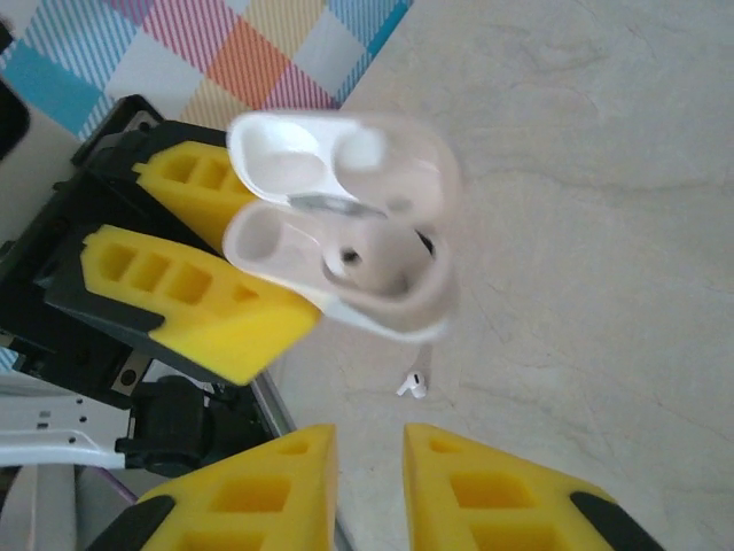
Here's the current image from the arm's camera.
Using the camera's axis convention (x right, y down, z forward), give the vector in cm that goes from the gripper's fingertips to the white earbud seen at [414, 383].
Answer:
(4.4, 5.8, 29.9)
